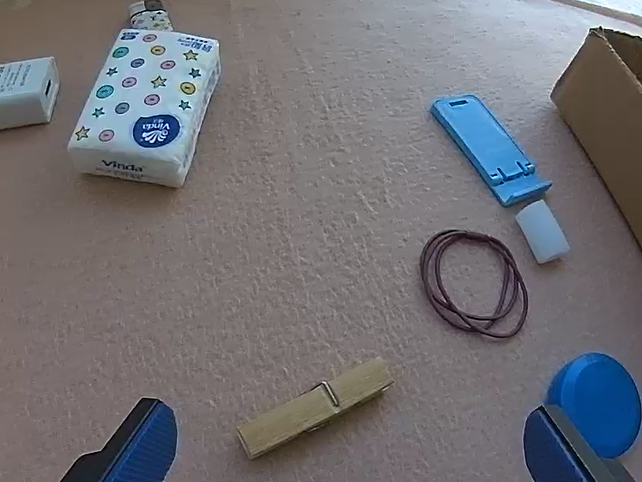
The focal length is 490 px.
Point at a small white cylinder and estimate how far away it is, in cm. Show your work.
Position in the image: (539, 224)
Endpoints: (528, 204), (555, 258)
Span in the image = sqrt((555 - 528)**2 + (258 - 204)**2) = 60 px
True span ~ 3.0 cm
Distance = focal length * true span / span in the image = 490 * 3.0 / 60 = 24.5 cm
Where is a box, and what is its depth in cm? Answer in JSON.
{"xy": [150, 95], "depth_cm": 19.1}
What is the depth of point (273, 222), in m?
0.210
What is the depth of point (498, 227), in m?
0.238
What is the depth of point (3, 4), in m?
0.251
